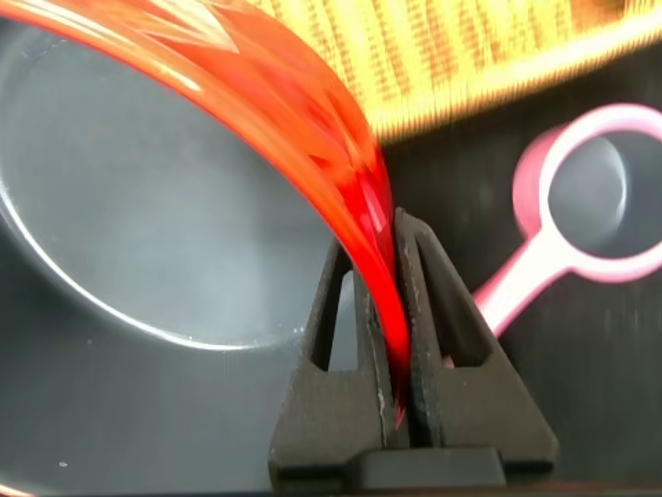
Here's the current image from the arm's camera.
The surface at (x=625, y=29) is how far from the camera?
215 millimeters

Depth-wise, which is further back, the surface at (x=586, y=31) or the surface at (x=659, y=24)?
the surface at (x=586, y=31)

What depth does the camera see the surface at (x=596, y=447) at?
303 millimeters

Which is the more faraway one, the surface at (x=24, y=199) or the surface at (x=432, y=73)?
the surface at (x=432, y=73)

Estimate the distance from the camera to the surface at (x=499, y=260).
285 millimeters

Between the surface at (x=625, y=29) and the surface at (x=24, y=199), how far is it?
270 millimeters

How far is the surface at (x=659, y=24) from the surface at (x=499, y=260)?
148 millimeters

